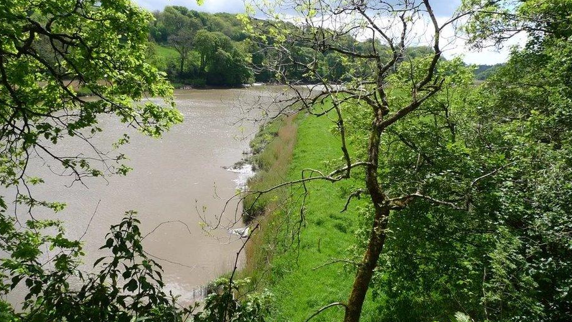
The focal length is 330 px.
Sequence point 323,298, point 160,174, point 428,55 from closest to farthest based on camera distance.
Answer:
point 428,55 → point 323,298 → point 160,174

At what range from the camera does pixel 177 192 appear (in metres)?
15.3

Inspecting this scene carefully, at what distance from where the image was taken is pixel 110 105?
6.17 metres

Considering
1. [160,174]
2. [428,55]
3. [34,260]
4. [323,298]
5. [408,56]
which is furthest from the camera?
[160,174]

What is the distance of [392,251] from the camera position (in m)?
6.18

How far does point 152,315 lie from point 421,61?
638 cm

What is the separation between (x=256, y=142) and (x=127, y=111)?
1665 cm

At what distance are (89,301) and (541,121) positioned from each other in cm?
668

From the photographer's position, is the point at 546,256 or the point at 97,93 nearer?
the point at 546,256

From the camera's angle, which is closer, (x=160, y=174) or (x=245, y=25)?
(x=245, y=25)

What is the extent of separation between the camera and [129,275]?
2328 mm

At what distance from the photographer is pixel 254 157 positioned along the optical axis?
20.0 metres

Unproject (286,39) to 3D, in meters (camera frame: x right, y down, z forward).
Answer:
(0.00, -1.95, 5.27)

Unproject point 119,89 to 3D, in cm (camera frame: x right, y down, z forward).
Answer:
(-307, -131, 606)

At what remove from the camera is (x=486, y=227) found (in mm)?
4801

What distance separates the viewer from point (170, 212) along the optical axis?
13627 mm

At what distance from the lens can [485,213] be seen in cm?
484

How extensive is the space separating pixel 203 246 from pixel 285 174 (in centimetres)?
557

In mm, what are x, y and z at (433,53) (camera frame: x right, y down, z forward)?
(2676, -1953, 5969)

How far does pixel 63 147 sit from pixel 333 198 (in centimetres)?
1570

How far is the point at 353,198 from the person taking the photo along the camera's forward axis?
13357mm

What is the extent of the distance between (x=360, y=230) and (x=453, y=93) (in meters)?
3.74

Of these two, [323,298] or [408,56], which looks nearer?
[408,56]
